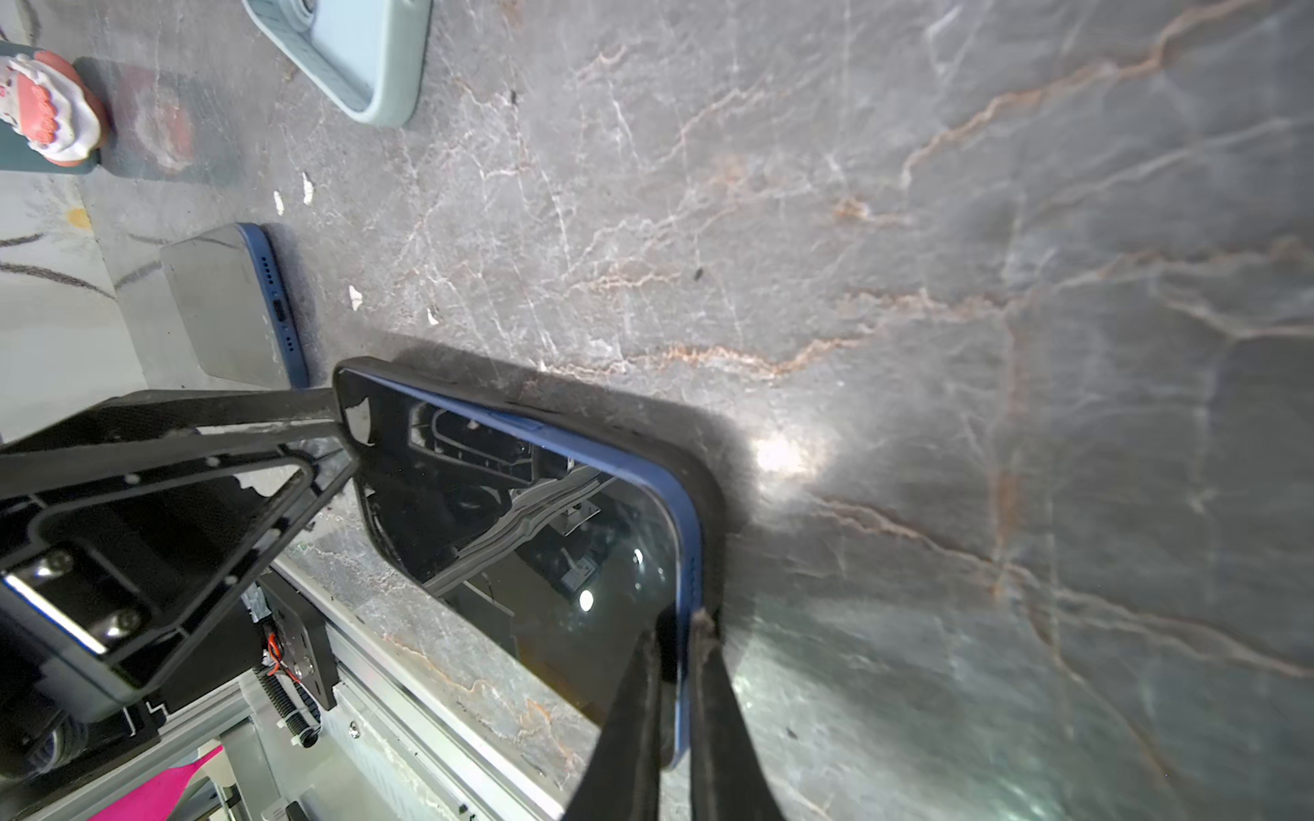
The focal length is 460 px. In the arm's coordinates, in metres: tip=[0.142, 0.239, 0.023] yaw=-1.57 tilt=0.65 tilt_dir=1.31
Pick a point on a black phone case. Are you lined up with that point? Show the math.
Black phone case: at (710, 498)
Going straight down, the gripper lands at: (669, 658)
Gap right in the image ≈ 0.001 m
Gap up in the image ≈ 0.028 m
Image right, in the arm's axes = (cos(yaw), sin(yaw)) = (cos(-1.57), sin(-1.57)) = (0.001, -1.000)
Image up, in the arm's axes = (-sin(yaw), cos(yaw)) = (1.000, 0.001)
Move = gap right × image right + gap up × image up = 0.001 × (0.001, -1.000) + 0.028 × (1.000, 0.001) = (0.028, -0.001) m
Target = tip + move = (0.142, 0.239) + (0.028, -0.001) = (0.170, 0.238) m
Distance to move = √(0.028² + (-0.001)²) = 0.028 m
Lined up (within 0.02 m)? 0.028 ≥ 0.02, so no
